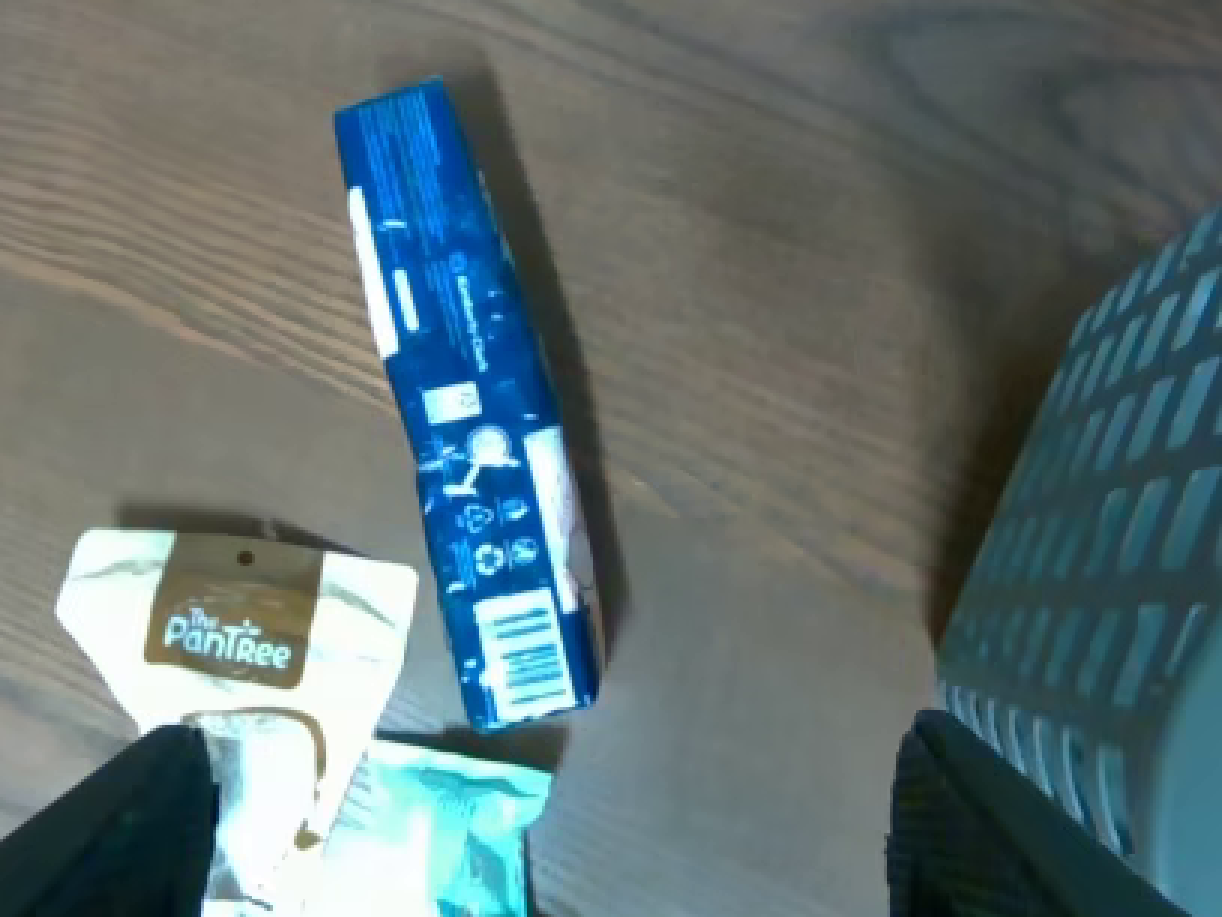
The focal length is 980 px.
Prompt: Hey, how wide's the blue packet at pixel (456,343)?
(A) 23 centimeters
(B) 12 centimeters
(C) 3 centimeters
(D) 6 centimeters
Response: (D)

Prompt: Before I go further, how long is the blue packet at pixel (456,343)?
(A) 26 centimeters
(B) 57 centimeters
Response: (A)

